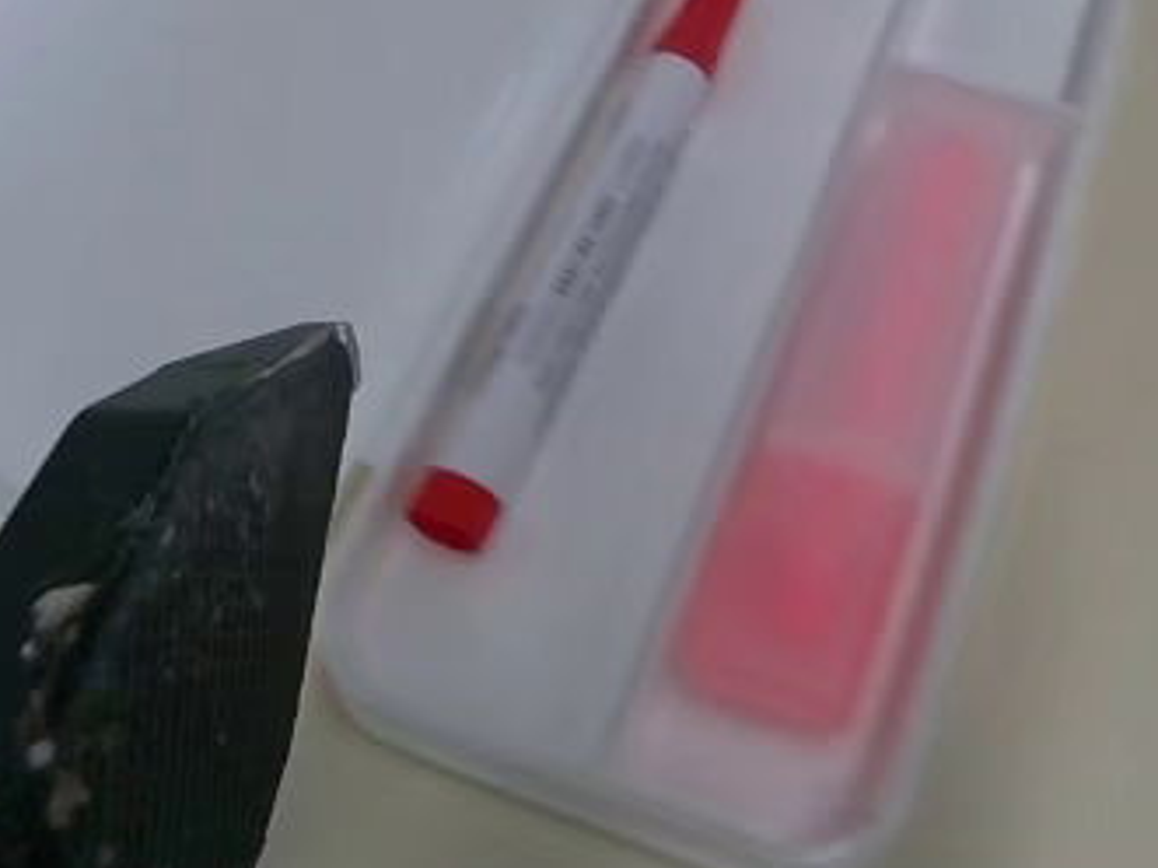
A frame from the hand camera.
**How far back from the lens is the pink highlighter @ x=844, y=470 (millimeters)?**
201

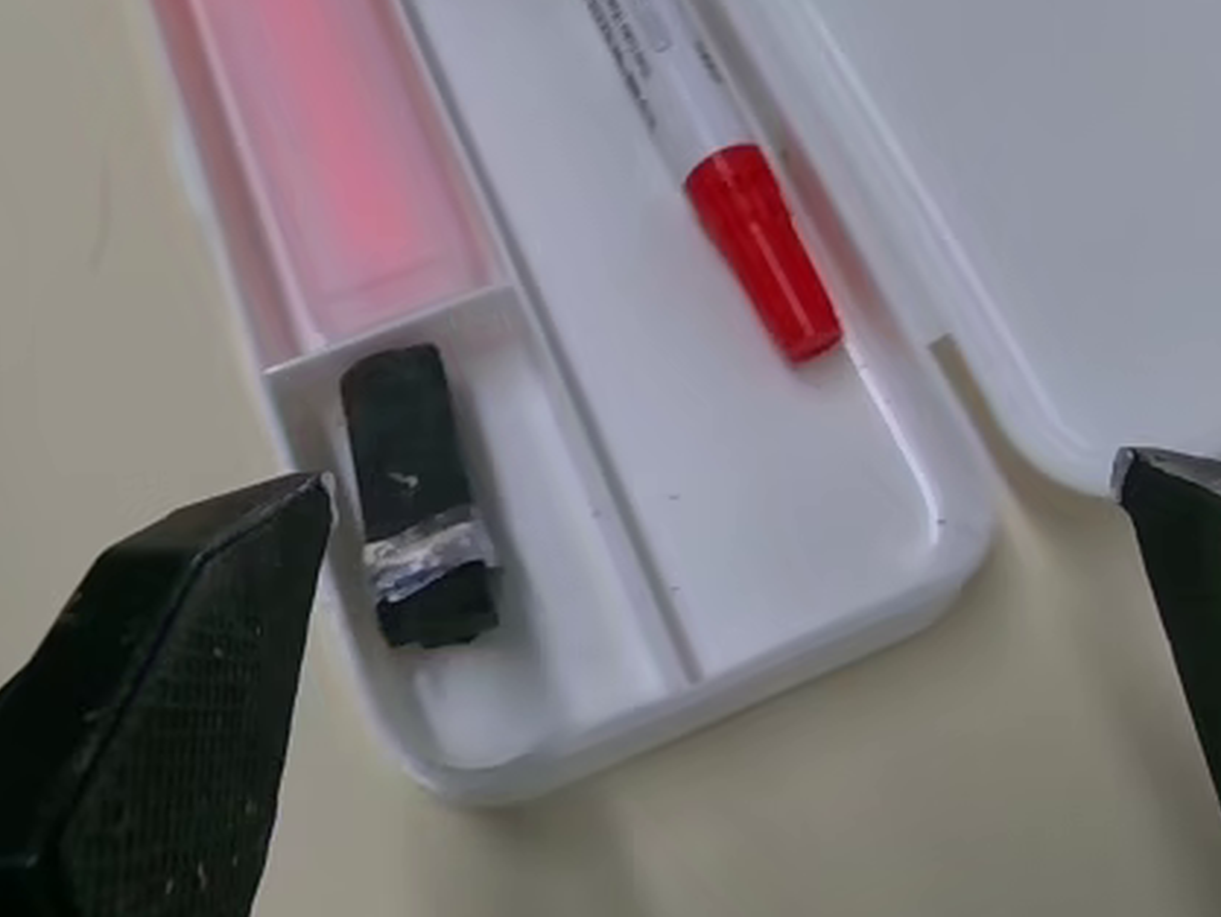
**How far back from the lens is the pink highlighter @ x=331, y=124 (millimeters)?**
174

